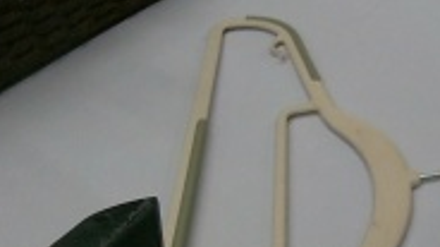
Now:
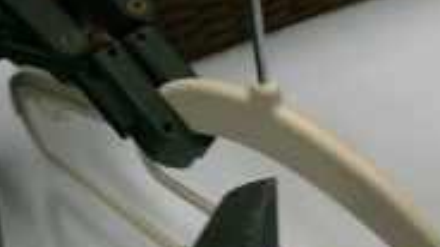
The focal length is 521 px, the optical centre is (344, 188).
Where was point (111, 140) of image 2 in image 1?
out of view
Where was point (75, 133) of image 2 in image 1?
out of view
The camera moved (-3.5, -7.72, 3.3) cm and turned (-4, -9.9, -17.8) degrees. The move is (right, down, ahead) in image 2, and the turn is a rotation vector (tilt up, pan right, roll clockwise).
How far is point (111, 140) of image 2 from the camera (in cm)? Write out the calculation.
Same point in image 1: out of view, so can't triangulate
Depth: about 34.4 cm
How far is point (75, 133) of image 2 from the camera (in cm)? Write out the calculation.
Same point in image 1: out of view, so can't triangulate
Depth: about 35.2 cm
